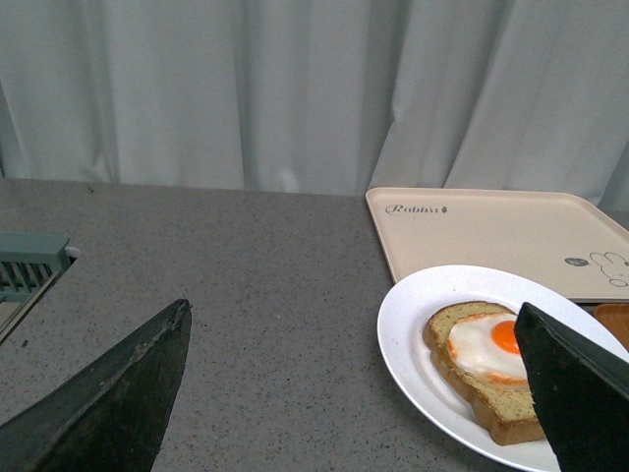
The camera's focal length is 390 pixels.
estimated depth of the point at (x=269, y=19): 0.510 meters.
estimated depth of the point at (x=371, y=172): 0.637 meters.
estimated depth of the point at (x=189, y=394): 0.330 meters.
estimated depth of the point at (x=148, y=230): 0.537 meters.
estimated depth of the point at (x=169, y=248): 0.505 meters.
estimated depth of the point at (x=519, y=63): 0.538 meters.
